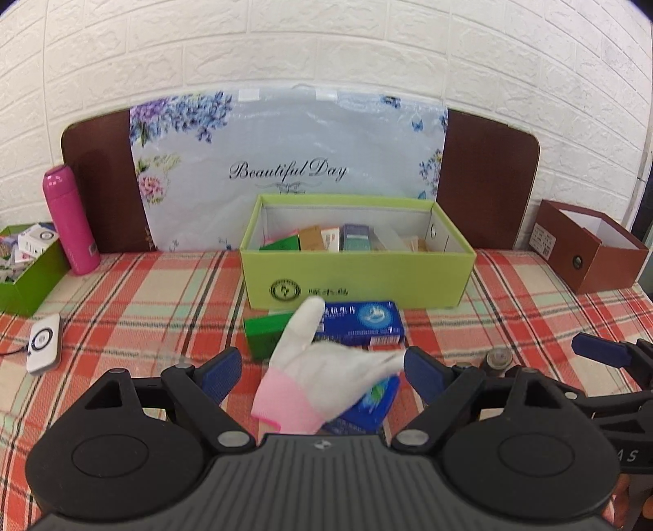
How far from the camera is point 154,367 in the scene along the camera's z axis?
11.40 inches

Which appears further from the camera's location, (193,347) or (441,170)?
(441,170)

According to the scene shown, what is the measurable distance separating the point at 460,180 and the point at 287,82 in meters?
0.31

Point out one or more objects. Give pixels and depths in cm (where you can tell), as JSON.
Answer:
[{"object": "pink flask", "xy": [71, 220], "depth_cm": 36.5}, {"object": "white embossed brick-pattern wall", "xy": [326, 44], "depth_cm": 33.6}, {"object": "brown shoebox", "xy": [591, 249]}, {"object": "green tray", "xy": [24, 266]}]

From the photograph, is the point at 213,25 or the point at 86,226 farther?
the point at 86,226

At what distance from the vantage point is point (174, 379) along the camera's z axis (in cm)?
8.5

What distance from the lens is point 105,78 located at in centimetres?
31.0

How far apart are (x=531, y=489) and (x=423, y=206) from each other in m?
0.46

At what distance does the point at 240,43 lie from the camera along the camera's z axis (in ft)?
1.06

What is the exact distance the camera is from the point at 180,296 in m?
0.38

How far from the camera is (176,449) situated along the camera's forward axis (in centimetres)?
5.2

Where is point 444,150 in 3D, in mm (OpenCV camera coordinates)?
(191, -198, 419)

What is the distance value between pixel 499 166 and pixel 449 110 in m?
0.14

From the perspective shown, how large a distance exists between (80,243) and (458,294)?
59.8 centimetres

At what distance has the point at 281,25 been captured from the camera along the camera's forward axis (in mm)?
313

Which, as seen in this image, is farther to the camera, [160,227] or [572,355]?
[160,227]

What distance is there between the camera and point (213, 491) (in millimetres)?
43

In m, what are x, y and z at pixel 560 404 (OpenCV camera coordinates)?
(0.069, 0.037, 0.062)
